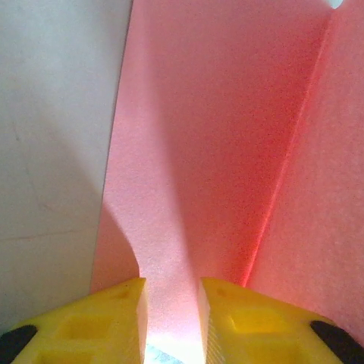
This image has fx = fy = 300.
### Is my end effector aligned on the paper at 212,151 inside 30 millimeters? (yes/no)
No.

